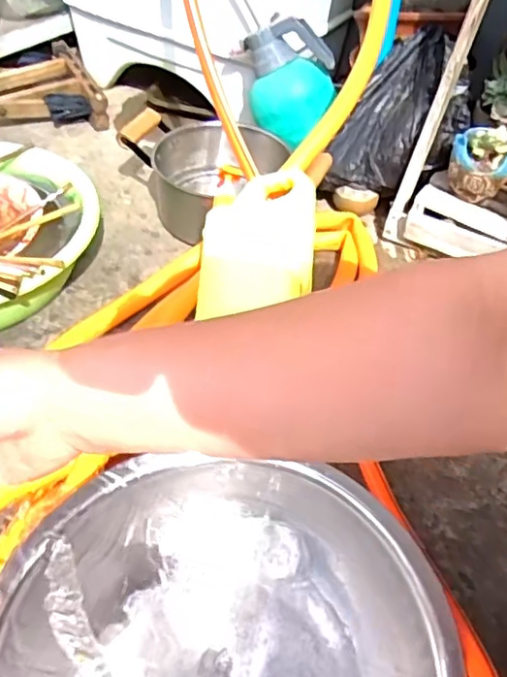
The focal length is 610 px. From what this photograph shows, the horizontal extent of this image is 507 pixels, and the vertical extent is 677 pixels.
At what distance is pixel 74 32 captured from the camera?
1235 millimetres

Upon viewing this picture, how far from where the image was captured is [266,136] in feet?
3.142

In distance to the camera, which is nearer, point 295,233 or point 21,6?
point 295,233

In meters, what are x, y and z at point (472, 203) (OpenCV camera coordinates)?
(0.328, -0.204, 0.885)

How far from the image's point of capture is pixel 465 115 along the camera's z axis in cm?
87.7

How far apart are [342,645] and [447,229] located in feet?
1.837

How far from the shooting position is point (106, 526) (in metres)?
0.560

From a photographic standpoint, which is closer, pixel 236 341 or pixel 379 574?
pixel 236 341

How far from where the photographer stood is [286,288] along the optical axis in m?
0.696

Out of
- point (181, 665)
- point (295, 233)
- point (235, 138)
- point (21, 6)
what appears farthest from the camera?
point (21, 6)

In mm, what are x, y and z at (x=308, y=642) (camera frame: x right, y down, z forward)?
(49, 256, 557)

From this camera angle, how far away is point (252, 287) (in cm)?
73.9

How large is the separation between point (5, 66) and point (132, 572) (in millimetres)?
1051

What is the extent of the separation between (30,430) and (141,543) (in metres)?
0.282

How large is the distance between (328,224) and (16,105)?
619 mm

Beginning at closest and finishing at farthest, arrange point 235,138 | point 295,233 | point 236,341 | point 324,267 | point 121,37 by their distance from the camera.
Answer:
point 236,341 < point 295,233 < point 235,138 < point 324,267 < point 121,37

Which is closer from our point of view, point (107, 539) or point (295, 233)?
point (107, 539)

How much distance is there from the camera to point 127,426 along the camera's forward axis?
12.68 inches

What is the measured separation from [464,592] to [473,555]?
3.9 centimetres

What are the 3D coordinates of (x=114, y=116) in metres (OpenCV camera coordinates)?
(-0.276, -0.445, 1.201)

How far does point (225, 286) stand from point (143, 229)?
0.254 m

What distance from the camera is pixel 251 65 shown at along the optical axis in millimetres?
962

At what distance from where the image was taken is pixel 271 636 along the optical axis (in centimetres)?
55.9
